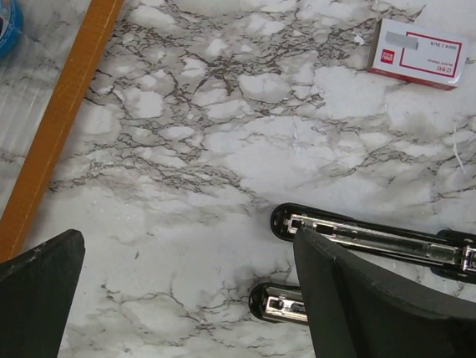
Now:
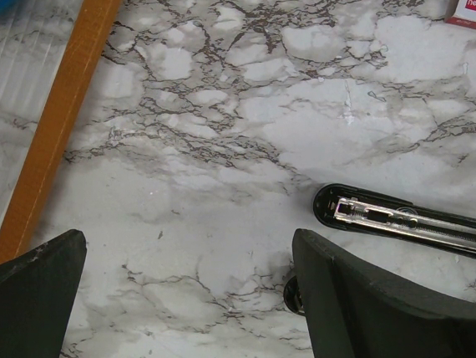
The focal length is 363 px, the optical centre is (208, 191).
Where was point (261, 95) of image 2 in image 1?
[223, 130]
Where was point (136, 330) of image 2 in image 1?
[114, 348]
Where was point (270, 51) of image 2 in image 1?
[229, 94]
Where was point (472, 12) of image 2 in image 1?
[385, 64]
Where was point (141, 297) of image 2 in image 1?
[119, 315]
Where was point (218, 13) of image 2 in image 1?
[184, 63]
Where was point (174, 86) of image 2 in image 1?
[148, 123]
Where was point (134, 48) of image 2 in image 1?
[112, 92]
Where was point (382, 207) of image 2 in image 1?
[328, 222]
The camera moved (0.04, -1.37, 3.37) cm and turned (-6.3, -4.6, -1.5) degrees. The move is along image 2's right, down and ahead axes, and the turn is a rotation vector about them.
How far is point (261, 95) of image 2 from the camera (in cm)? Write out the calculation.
Match in image 1: (223, 130)
Lens distortion: small
Without the rotation = (223, 130) rotated by (6.3, 4.6, 1.5) degrees = (255, 88)
Shift in y = 88 - 95 = -7 px, too small to triangulate
Depth ≈ 23.9 cm
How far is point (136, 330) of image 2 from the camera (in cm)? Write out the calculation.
Match in image 1: (114, 348)
Lens distortion: small
Without the rotation = (114, 348) rotated by (6.3, 4.6, 1.5) degrees = (144, 298)
Shift in y = 298 - 330 = -32 px
Pixels from centre = 298 - 191 = 107 px
Depth = (focal length · move down - pixels from centre · move ahead) / shift = (363 · (-1.37) - 107 · 3.37) / (-32) = (-497.31 - 360.59) / (-32) = -857.9 / (-32) = 26.8 cm
